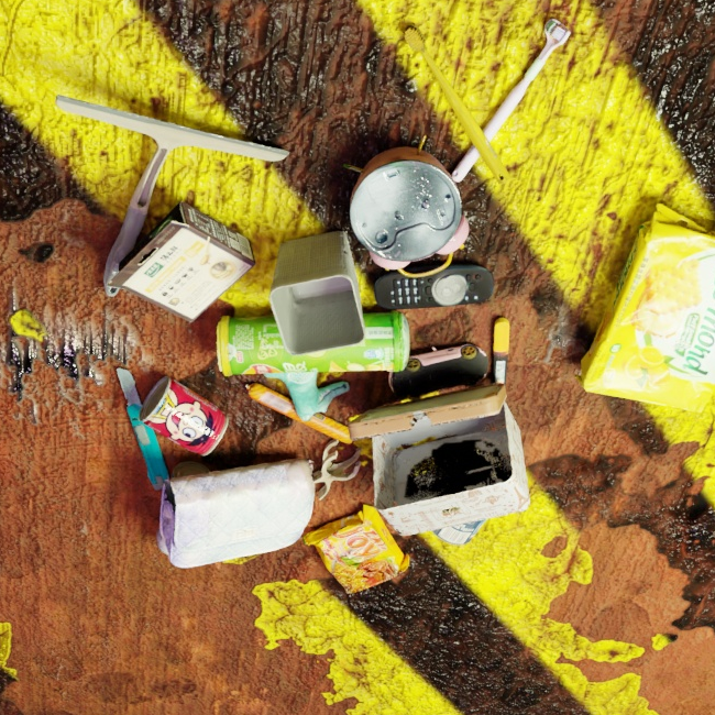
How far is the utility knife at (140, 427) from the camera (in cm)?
130.4
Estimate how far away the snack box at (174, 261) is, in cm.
110.9
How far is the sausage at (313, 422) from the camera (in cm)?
127.5
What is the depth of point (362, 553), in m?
1.384
